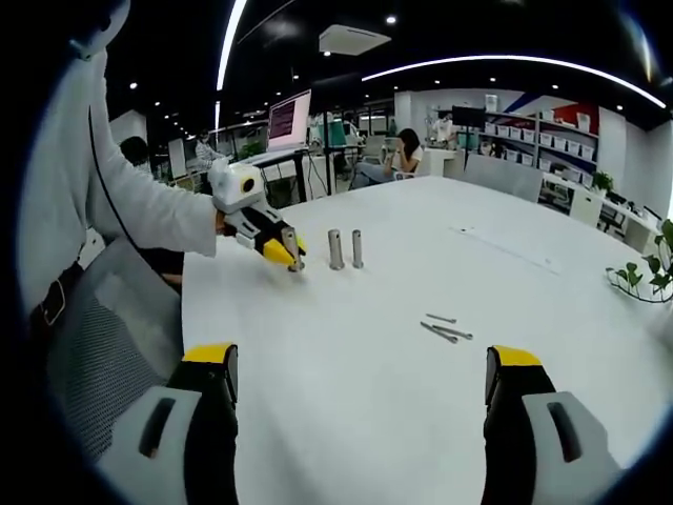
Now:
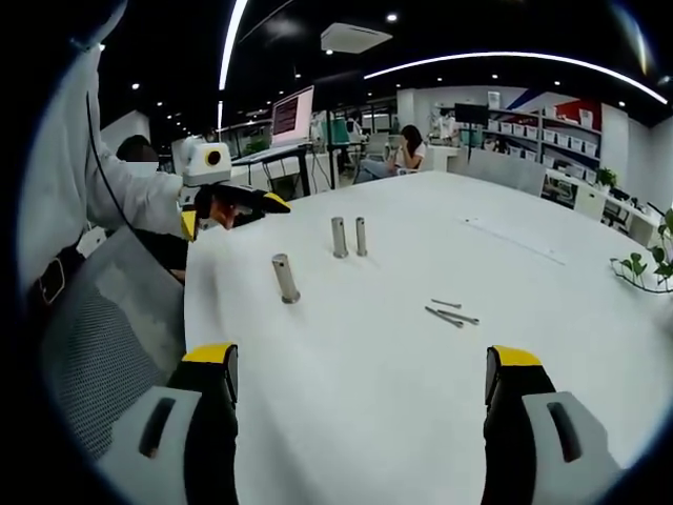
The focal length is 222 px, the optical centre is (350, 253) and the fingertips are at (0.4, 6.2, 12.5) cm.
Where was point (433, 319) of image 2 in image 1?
[428, 334]
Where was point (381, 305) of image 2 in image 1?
[377, 320]
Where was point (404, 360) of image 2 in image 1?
[399, 375]
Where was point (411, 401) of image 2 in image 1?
[406, 413]
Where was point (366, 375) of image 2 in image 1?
[363, 388]
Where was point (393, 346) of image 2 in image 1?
[389, 361]
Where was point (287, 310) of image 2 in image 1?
[285, 321]
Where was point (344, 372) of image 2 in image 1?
[341, 384]
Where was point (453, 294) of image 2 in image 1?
[448, 307]
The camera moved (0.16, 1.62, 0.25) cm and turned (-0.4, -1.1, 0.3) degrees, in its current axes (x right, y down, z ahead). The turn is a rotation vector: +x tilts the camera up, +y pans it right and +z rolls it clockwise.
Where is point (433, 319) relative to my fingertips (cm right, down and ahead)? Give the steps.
Match in image 1: (428, 334)
Lens distortion: too large to triangulate
Depth: about 23.4 cm
Right of the camera: about 9.5 cm
Down from the camera: about 7.6 cm
From the fingertips = (right, down, depth) - fingertips = (9.5, 7.6, 23.4) - (0.4, 6.2, 12.5) = (9.1, 1.4, 10.9) cm
Between the fingers? no
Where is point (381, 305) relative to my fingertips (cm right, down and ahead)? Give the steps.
Match in image 1: (377, 320)
Lens distortion: too large to triangulate
Depth: about 26.4 cm
Right of the camera: about 3.7 cm
Down from the camera: about 6.4 cm
From the fingertips = (right, down, depth) - fingertips = (3.7, 6.4, 26.4) - (0.4, 6.2, 12.5) = (3.3, 0.2, 13.9) cm
Between the fingers? no
